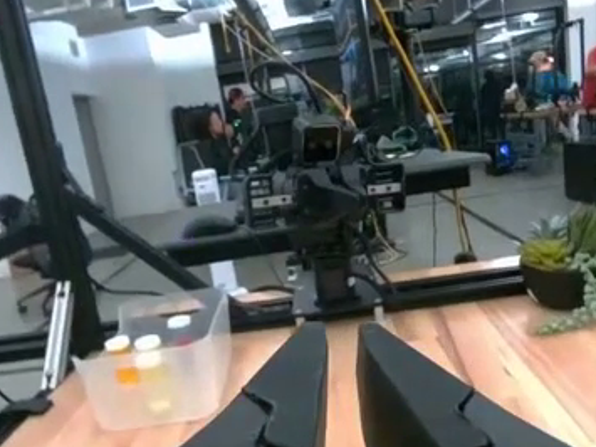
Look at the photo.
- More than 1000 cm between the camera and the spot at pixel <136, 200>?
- Nope.
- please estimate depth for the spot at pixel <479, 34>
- 513 cm.
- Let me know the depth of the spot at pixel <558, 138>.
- 515 cm.
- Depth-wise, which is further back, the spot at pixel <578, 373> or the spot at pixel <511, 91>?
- The spot at pixel <511, 91>.
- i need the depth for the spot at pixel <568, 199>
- 478 cm.
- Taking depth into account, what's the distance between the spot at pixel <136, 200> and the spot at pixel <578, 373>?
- 511 cm.
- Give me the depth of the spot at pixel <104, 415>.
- 53 cm.
